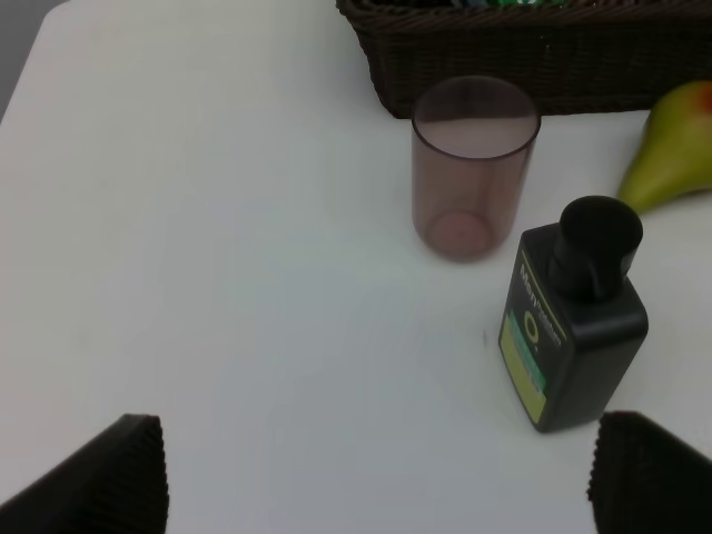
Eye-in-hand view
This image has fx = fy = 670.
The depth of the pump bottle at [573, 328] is 28.0 cm.
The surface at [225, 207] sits 45.3 cm from the camera.
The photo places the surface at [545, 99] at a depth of 48.2 cm.
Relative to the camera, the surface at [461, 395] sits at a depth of 37.3 cm.
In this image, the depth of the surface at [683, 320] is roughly 39.5 cm.
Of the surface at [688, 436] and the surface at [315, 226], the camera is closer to the surface at [688, 436].
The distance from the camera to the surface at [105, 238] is 43.9 cm.
